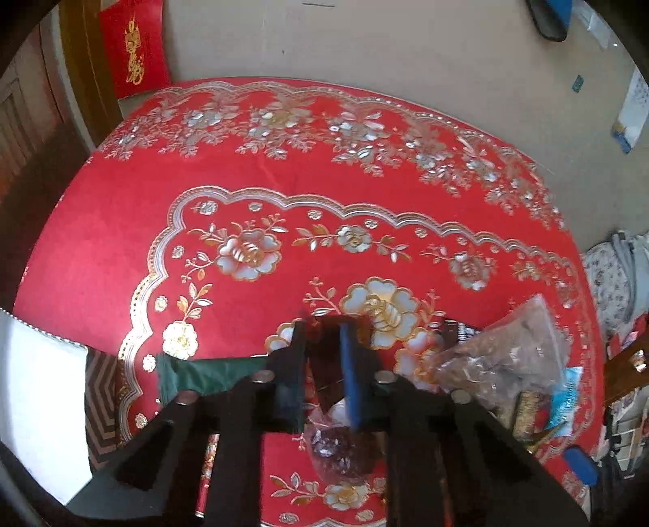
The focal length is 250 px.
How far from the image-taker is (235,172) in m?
0.220

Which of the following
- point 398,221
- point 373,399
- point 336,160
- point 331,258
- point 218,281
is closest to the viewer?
point 373,399

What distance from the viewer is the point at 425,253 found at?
208 millimetres

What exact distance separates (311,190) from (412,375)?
17.7cm

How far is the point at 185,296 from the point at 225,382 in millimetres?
69

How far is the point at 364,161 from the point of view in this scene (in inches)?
9.96

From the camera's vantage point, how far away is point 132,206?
0.186m

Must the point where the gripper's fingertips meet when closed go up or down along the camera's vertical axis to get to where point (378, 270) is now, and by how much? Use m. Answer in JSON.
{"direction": "up", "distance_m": 0.033}

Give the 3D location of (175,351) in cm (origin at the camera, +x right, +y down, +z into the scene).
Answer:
(-9.8, 5.6, 14.0)

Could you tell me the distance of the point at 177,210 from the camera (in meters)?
0.191

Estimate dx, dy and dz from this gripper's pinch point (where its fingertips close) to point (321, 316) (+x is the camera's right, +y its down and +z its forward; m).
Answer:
(0.000, -0.002, 0.038)

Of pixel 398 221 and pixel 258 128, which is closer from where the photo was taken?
pixel 398 221

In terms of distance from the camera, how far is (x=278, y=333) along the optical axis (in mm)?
158

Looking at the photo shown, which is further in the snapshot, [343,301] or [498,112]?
[498,112]

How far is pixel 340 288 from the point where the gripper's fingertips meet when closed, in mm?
55

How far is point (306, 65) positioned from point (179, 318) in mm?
439

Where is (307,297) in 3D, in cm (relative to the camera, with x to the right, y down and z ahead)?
(-1.0, 2.1, 17.3)

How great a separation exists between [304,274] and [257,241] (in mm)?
45

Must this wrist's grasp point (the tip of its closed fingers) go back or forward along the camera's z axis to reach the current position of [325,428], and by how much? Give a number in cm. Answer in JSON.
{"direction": "back", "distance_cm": 2.4}

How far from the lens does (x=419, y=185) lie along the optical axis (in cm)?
25.0

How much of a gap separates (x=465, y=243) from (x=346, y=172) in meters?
0.142

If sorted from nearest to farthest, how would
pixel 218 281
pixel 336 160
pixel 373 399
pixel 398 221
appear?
pixel 373 399 → pixel 218 281 → pixel 398 221 → pixel 336 160

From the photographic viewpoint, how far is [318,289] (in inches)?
6.98

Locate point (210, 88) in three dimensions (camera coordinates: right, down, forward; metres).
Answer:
(-0.188, -0.303, 0.311)

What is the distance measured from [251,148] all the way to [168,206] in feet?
0.355

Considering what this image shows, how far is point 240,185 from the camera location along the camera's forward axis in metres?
0.212

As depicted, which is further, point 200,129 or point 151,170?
point 200,129
